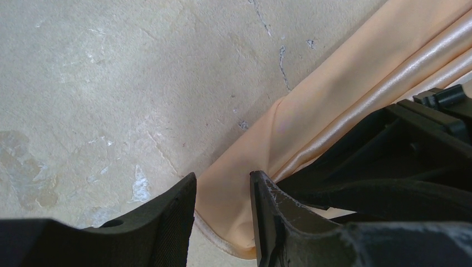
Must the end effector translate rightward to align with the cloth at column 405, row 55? yes
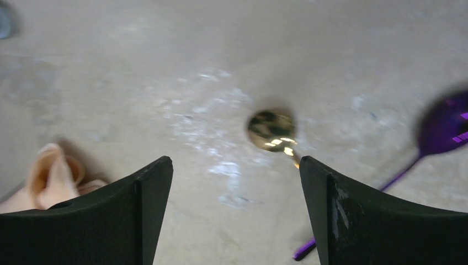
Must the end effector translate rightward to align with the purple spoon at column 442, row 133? yes
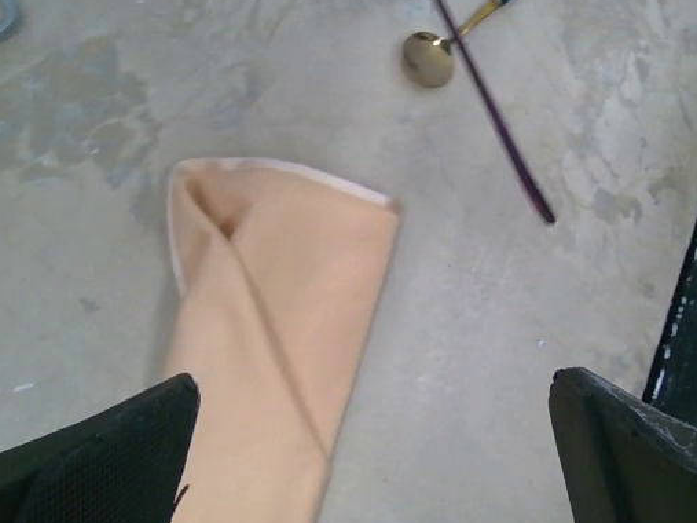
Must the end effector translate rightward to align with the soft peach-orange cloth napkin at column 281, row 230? no
